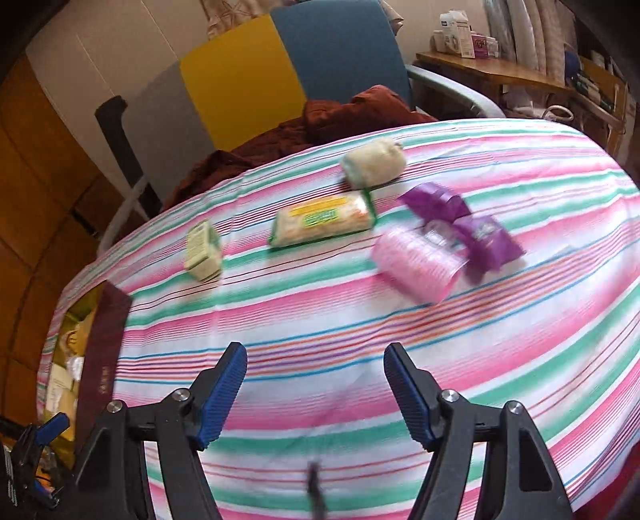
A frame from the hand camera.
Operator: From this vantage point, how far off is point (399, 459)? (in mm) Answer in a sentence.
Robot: Measured from the camera, point (399, 459) is 113 mm away.
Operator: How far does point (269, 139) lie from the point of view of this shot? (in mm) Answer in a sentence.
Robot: The picture puts point (269, 139) at a depth of 687 mm.
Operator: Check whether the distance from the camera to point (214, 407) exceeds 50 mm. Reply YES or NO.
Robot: YES.
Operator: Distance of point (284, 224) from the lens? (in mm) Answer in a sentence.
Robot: From the viewpoint of this photo, point (284, 224) is 239 mm away.
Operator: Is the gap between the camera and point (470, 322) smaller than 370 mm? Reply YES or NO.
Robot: YES.
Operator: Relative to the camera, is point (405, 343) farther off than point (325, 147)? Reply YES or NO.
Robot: NO.
